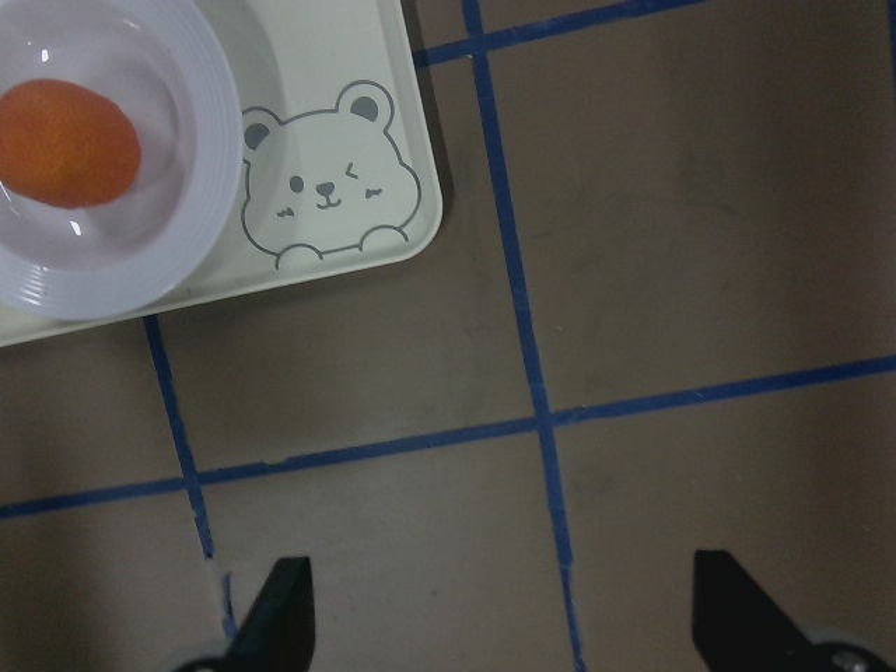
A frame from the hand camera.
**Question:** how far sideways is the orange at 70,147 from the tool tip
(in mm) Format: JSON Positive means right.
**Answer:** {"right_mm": -218}

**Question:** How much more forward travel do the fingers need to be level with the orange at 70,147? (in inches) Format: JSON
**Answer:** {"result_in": 8.1}

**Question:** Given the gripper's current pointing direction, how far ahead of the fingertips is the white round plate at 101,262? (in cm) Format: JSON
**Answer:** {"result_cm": 27.0}

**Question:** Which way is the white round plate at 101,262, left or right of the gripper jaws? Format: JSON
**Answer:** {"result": "left"}

